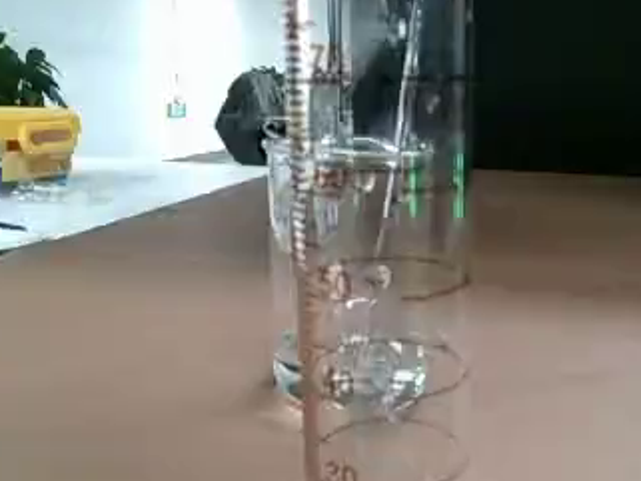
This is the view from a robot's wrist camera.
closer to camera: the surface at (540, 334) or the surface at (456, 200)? the surface at (456, 200)
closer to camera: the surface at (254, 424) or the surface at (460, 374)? the surface at (460, 374)
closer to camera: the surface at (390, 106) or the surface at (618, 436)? the surface at (390, 106)
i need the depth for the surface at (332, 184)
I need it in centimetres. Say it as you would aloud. twelve centimetres
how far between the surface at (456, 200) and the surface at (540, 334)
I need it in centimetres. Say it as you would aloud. thirty-six centimetres
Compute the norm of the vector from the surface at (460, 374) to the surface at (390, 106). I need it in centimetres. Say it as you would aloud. five centimetres
